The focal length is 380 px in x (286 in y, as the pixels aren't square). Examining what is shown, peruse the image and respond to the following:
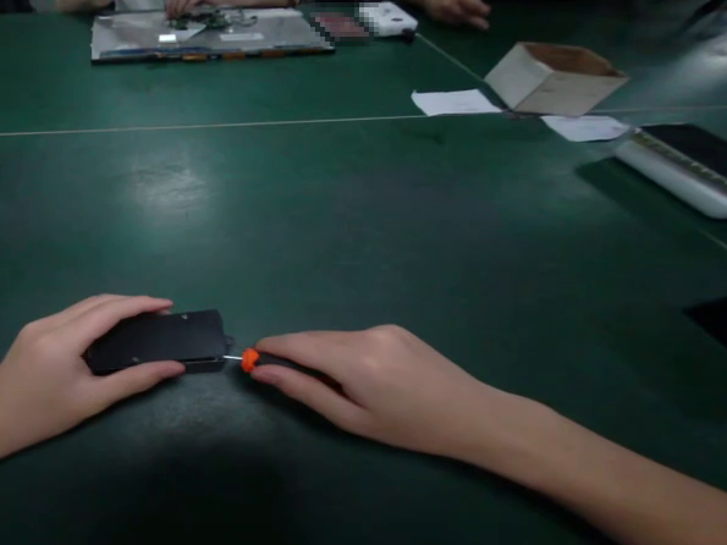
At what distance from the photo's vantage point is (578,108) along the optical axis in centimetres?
71.5

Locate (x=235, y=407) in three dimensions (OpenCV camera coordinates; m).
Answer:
(-0.082, 0.124, 0.261)

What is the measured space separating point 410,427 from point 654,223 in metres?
0.43

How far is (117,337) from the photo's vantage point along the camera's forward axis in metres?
0.21

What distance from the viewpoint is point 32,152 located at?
1.102 ft

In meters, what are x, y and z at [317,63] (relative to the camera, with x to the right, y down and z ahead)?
(-0.066, -0.460, 0.646)

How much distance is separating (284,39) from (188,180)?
1.726ft

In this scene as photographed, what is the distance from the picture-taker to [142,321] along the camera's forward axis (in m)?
0.22

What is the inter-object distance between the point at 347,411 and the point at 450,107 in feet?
1.95

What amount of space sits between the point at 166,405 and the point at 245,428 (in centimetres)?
5.5

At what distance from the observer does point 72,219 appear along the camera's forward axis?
303mm

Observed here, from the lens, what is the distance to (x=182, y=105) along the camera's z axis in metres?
0.47

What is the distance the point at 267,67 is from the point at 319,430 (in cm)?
67.0

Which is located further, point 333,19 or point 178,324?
point 333,19

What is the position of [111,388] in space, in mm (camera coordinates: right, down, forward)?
(-139, 95, 195)

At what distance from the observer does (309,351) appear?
0.24m

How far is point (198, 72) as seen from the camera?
1.770ft

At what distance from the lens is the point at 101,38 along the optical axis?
1.735 feet

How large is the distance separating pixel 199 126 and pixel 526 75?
456 mm
